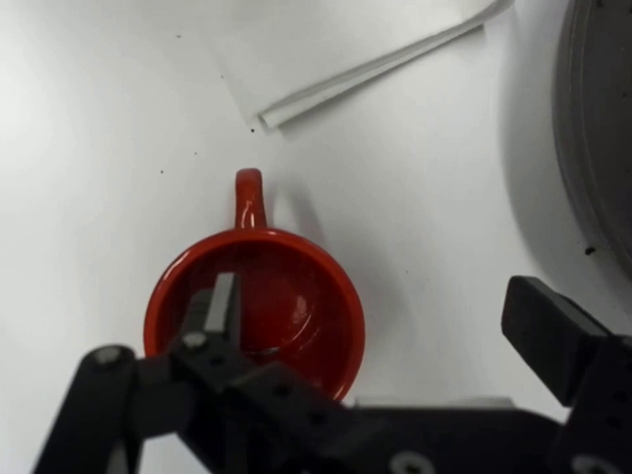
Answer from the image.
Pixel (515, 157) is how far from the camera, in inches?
11.0 in
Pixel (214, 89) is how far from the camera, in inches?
10.2 in
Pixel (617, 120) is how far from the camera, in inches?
11.1 in
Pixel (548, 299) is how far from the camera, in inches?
5.7 in
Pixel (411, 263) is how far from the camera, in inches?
11.1 in
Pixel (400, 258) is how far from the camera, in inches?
11.0 in
